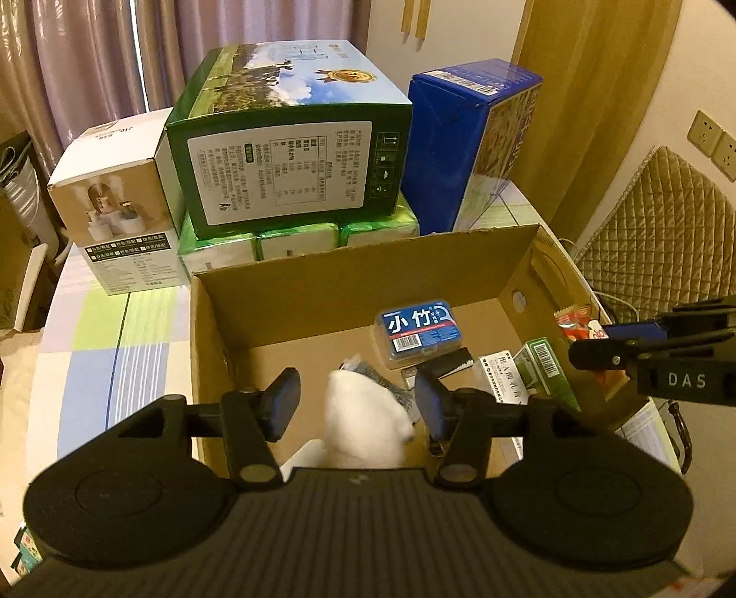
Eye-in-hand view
farthest of the surface at <619, 482> and the surface at <137, 376> - The surface at <137, 376>.
depth of the cardboard box @ <322, 284> - 11.6 in.
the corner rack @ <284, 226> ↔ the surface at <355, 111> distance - Not found.
